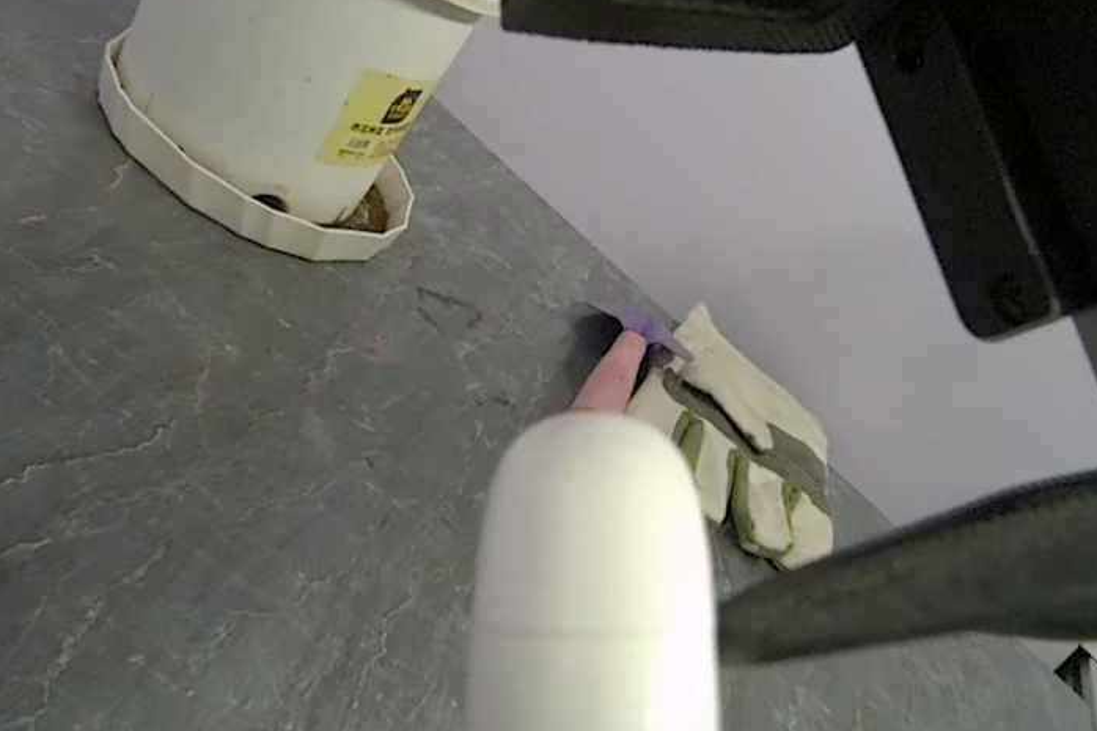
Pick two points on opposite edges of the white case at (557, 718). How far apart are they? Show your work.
True span ≈ 2.0 cm
Opposite edges: (464, 718), (720, 718)
Apparent span = 720 − 464 = 256 px
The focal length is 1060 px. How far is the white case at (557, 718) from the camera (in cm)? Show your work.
Distance = focal length × true span ÷ apparent span = 1060 × 2.0 ÷ 256 = 8.3 cm
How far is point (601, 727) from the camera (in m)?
0.078
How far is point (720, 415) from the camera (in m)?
0.633
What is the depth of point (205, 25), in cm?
46.1
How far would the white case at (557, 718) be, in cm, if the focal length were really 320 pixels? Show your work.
Distance = focal length × true span ÷ apparent span = 320 × 2.0 ÷ 256 = 2.5 cm
